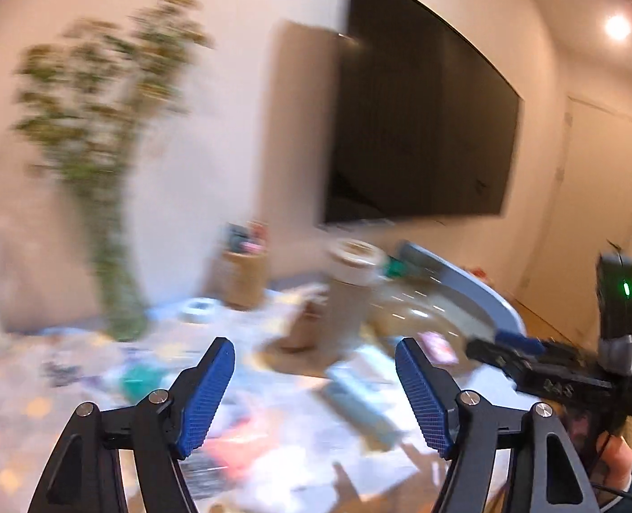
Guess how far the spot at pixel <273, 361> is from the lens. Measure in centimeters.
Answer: 40.4 cm
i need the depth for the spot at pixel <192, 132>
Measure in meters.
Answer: 0.406 m
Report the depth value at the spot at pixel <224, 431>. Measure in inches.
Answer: 11.1 in
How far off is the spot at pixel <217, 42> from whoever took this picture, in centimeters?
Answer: 34.5 cm
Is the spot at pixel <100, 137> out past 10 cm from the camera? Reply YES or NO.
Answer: YES
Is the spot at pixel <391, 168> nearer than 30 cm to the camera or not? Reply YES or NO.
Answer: NO
